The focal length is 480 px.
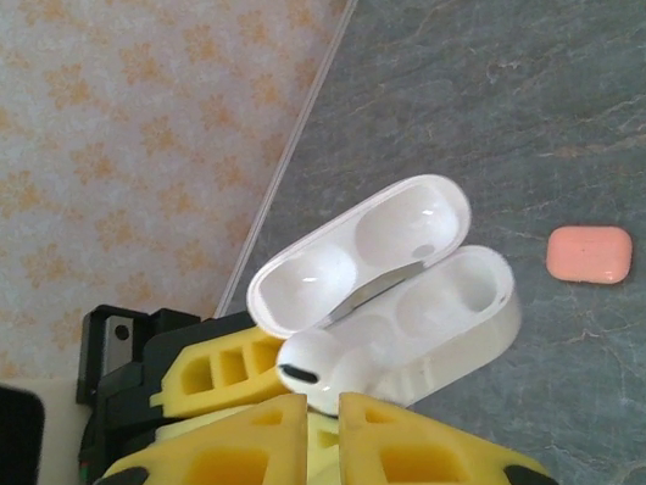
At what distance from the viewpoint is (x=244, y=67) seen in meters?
0.720

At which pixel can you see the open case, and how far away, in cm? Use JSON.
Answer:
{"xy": [450, 312], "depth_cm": 11.8}

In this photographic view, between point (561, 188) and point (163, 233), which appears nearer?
point (561, 188)

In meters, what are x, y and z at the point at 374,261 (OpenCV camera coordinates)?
(0.013, 0.005, 0.120)

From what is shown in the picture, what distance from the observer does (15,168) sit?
1.810ft

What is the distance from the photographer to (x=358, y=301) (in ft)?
0.398

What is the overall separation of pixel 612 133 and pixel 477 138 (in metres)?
0.127

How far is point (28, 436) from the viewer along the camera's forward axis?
12.3 cm

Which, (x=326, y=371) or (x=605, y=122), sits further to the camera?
(x=605, y=122)

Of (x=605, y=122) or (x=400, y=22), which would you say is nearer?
(x=605, y=122)

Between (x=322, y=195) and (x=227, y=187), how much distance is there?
0.632ft

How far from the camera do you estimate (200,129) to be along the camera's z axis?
69.5cm

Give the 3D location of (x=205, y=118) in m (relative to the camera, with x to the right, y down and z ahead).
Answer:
(-0.173, -0.182, 0.695)

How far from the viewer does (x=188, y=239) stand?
2.365 feet

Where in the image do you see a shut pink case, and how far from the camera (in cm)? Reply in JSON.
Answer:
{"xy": [590, 252], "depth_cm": 36.9}

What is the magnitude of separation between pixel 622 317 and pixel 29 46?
25.63 inches

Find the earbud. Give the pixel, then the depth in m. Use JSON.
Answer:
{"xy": [323, 366], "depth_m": 0.112}

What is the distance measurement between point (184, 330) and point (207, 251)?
2.012 feet

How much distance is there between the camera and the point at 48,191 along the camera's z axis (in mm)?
580

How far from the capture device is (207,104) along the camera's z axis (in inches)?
27.28
